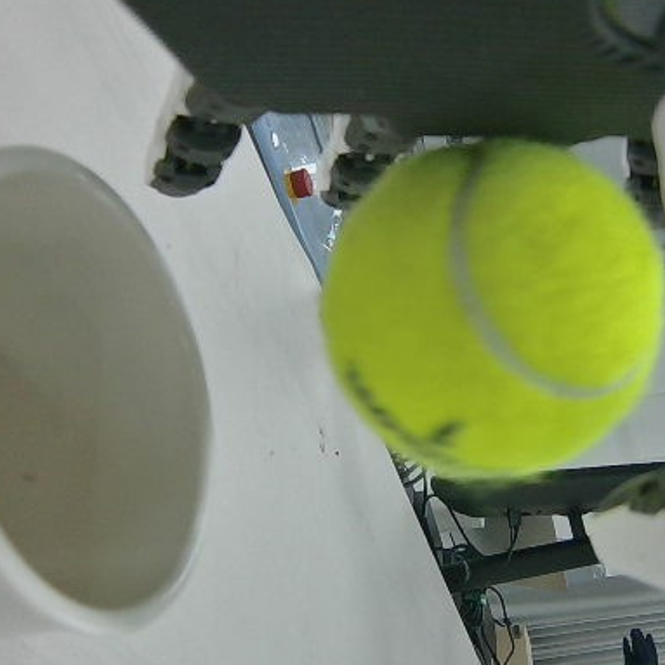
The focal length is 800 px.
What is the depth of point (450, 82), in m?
0.094
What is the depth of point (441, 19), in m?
0.083
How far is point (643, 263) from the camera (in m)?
0.108
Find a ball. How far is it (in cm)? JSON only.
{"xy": [493, 289], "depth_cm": 10.0}
